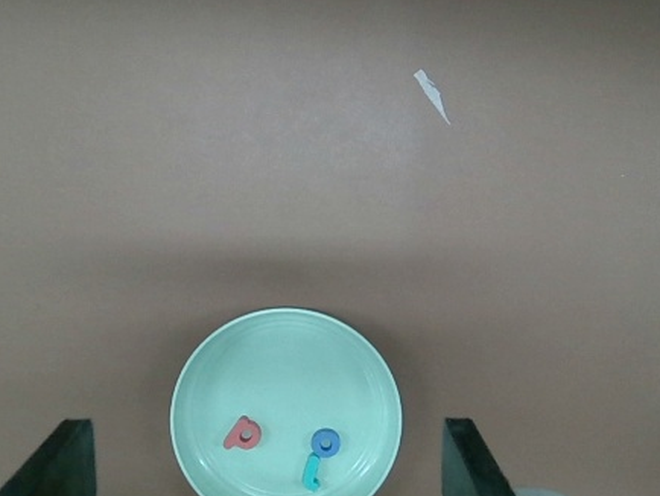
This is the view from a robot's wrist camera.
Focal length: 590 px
> What's the straight distance from the red letter at column 245, row 432 over to the point at column 432, row 224?
9.8 in.
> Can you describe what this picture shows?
A round pale green plate holding a few small colourful letter-like pieces sits on a plain brown surface, with dark gripper fingers at the lower edges and a pale scrap farther off.
> If you measured from the camera, would the point at column 25, row 483 or the point at column 425, row 148 be closer?
The point at column 25, row 483.
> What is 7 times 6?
42
> If I'm looking through this camera, how far away is the red letter at column 245, row 432?
20.9 in.
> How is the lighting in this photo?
Fairly dim, with soft shadows
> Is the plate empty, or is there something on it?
It has a few small colourful pieces on it.
